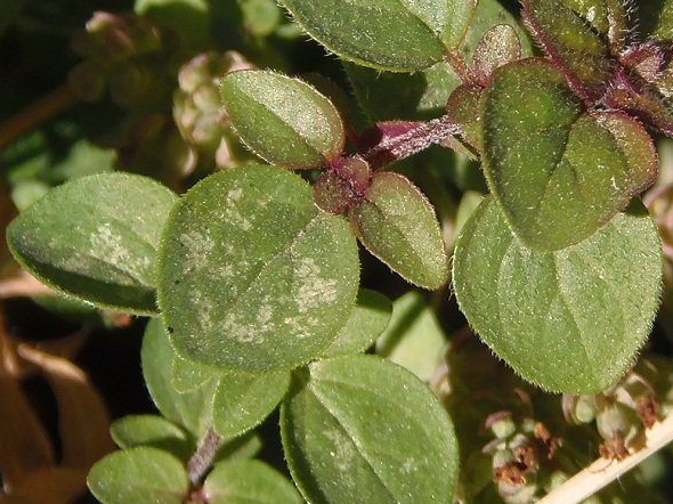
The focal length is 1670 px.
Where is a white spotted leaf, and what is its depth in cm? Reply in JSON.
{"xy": [254, 273], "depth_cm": 13.3}
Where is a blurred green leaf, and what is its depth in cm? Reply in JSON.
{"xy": [139, 481], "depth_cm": 15.5}
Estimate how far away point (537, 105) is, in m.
0.127
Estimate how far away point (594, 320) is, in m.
0.137
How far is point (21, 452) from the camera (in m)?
0.175
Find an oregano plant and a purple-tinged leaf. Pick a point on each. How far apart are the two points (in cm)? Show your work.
Oregano plant: pixel (350, 188), depth: about 13.8 cm
Purple-tinged leaf: pixel (558, 156), depth: about 12.7 cm
Gap across the image: about 1.6 cm
Depth gap = 13.8 - 12.7 = 1.1 cm
Distance = sqrt(gap across the image^2 + depth gap^2) = sqrt(1.6^2 + 1.1^2) = 1.9 cm
